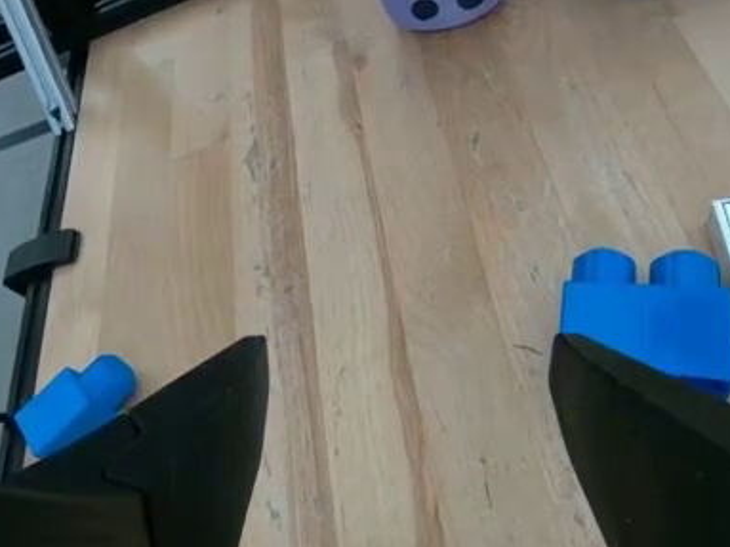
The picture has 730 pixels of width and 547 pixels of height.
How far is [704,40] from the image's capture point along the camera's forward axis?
1.103 feet

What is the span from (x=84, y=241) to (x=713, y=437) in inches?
16.64

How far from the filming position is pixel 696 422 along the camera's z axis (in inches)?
2.82

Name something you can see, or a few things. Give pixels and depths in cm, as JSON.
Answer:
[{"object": "blue brick", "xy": [654, 311], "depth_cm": 24.8}]

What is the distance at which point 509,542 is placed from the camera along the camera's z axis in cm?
25.3

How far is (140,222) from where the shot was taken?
0.411 meters

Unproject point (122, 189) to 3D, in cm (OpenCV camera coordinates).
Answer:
(-17.3, -6.0, 43.2)

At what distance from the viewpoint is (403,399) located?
29.6 centimetres

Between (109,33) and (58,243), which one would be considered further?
(109,33)

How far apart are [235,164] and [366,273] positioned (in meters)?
0.135

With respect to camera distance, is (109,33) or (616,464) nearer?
(616,464)

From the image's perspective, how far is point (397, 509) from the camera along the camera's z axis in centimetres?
27.3

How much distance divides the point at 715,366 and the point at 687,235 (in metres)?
0.080

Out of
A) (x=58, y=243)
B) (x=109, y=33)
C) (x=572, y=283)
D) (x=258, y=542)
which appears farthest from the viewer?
(x=109, y=33)

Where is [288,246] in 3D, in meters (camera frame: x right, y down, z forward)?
(-0.045, -0.016, 0.361)

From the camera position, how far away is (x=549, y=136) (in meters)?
0.339

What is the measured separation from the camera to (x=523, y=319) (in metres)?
0.296

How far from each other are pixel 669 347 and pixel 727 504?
0.192m
